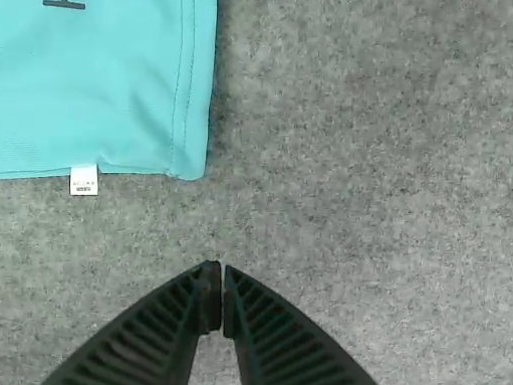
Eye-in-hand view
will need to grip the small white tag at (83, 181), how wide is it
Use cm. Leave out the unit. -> 1.5
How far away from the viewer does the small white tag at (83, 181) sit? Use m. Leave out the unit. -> 0.245
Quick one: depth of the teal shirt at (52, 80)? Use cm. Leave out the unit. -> 22.9
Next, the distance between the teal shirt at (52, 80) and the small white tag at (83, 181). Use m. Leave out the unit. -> 0.053
